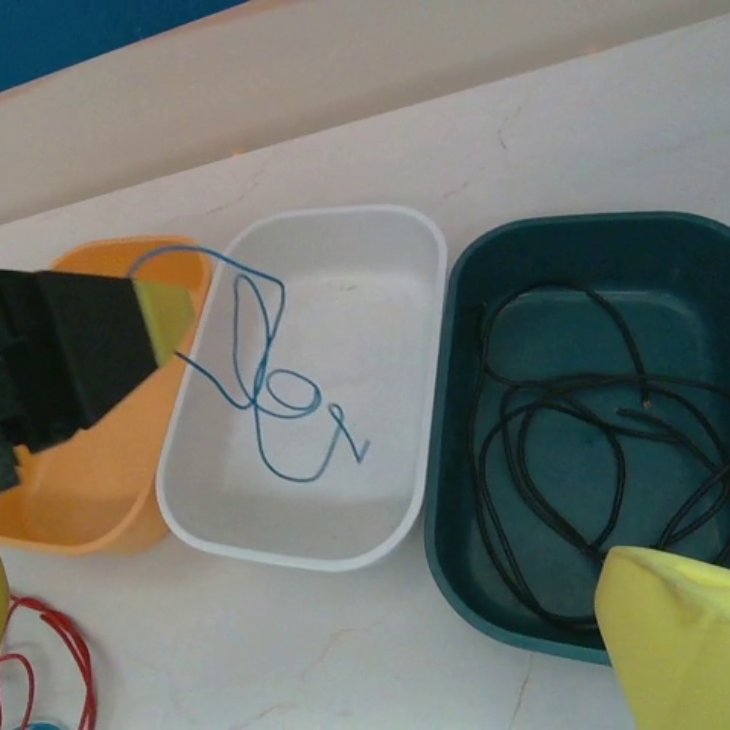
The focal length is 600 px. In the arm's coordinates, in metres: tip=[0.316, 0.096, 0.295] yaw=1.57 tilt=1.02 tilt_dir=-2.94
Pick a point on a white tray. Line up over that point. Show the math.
White tray: at (362, 266)
Spot straight below the gripper: (454, 673)
Gap right in the picture ~ -0.035 m
Gap up in the picture ~ 0.280 m
Picture right, in the arm's axes = (cos(yaw), sin(yaw)) = (cos(1.57), sin(1.57)) = (0.001, 1.000)
Picture up, in the arm's axes = (-sin(yaw), cos(yaw)) = (-1.000, 0.001)
Move = gap right * picture right + gap up * picture up = -0.035 * (0.001, 1.000) + 0.280 * (-1.000, 0.001) = (-0.280, -0.035) m
Target = tip + move = (0.316, 0.096) + (-0.280, -0.035) = (0.036, 0.061) m
Distance to move = sqrt((-0.280)**2 + (-0.035)**2) = 0.282 m
Lined up to begin with (within 0.02 m)? 0.282 >= 0.02, so no
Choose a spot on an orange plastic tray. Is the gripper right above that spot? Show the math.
Orange plastic tray: at (85, 501)
Spot straight below the gripper: (454, 673)
Gap right in the picture ~ -0.257 m
Gap up in the picture ~ 0.117 m
Picture right, in the arm's axes = (cos(yaw), sin(yaw)) = (cos(1.57), sin(1.57)) = (0.001, 1.000)
Picture up, in the arm's axes = (-sin(yaw), cos(yaw)) = (-1.000, 0.001)
Move = gap right * picture right + gap up * picture up = -0.257 * (0.001, 1.000) + 0.117 * (-1.000, 0.001) = (-0.117, -0.257) m
Target = tip + move = (0.316, 0.096) + (-0.117, -0.257) = (0.199, -0.161) m
Distance to move = sqrt((-0.117)**2 + (-0.257)**2) = 0.282 m
Lined up (within 0.02 m)? 0.282 >= 0.02, so no
